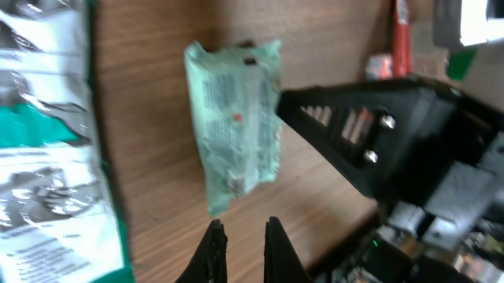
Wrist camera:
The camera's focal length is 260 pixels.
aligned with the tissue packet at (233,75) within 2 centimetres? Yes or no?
no

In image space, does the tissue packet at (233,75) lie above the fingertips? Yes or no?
Yes.

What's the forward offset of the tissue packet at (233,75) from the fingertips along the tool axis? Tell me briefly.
Approximately 9.5 centimetres.

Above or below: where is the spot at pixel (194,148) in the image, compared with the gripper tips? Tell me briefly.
The spot at pixel (194,148) appears above the gripper tips in the image.

